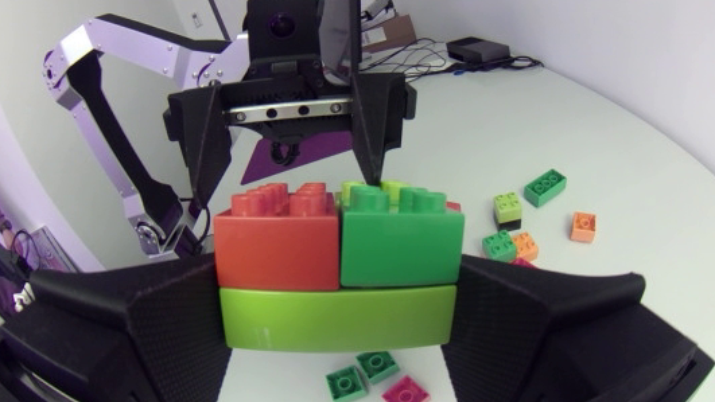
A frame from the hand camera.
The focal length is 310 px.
> Estimate depth: the spot at 459,125. Answer in cm. Use a full sentence.
The range from the camera to the spot at 459,125 is 61 centimetres.
> Pick the farther one: the spot at 295,272 or the spot at 527,28. Use a full sentence.
Measured from the camera, the farther of the spot at 295,272 and the spot at 527,28 is the spot at 527,28.
> Between the spot at 156,303 and the spot at 317,88, which is nearer the lens? Use a full sentence.
Depth-wise, of the spot at 317,88 and the spot at 156,303, the nearer is the spot at 156,303.
